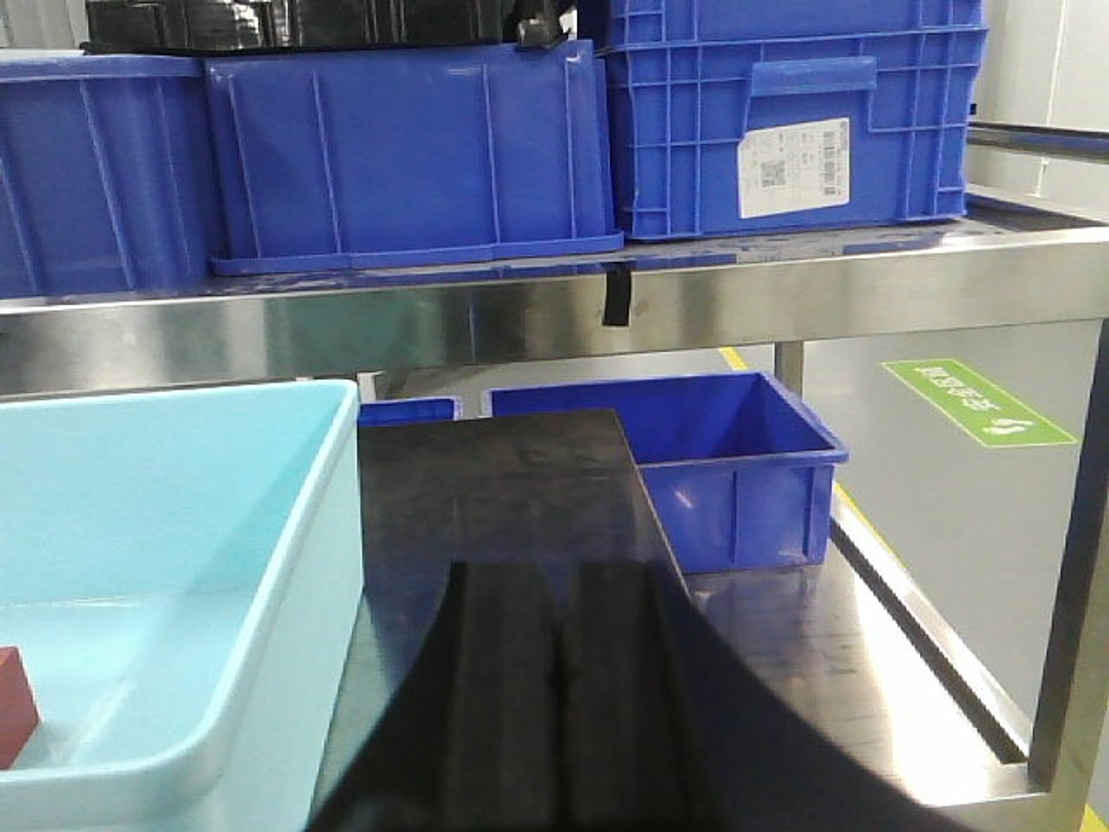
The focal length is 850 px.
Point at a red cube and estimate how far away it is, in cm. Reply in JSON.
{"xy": [14, 706], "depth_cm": 32.5}
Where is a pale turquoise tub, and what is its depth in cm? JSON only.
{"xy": [174, 503], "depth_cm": 40.4}
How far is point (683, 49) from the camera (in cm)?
72.4
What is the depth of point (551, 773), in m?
0.077
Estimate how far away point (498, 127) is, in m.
0.727
